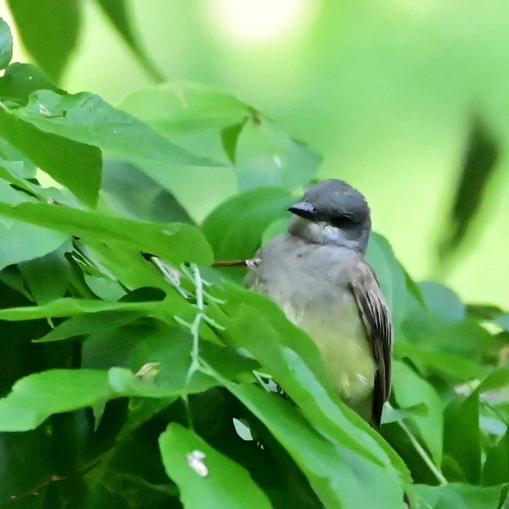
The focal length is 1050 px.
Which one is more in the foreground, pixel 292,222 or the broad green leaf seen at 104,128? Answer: That's the broad green leaf seen at 104,128.
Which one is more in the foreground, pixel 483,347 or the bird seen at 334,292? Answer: That's the bird seen at 334,292.
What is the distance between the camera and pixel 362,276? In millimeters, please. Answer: Pixel 362,276 sits about 513 mm away.
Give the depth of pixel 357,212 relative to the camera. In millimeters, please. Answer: Depth: 549 mm.
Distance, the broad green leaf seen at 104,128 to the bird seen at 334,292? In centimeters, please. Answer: Estimated: 17.2 cm.
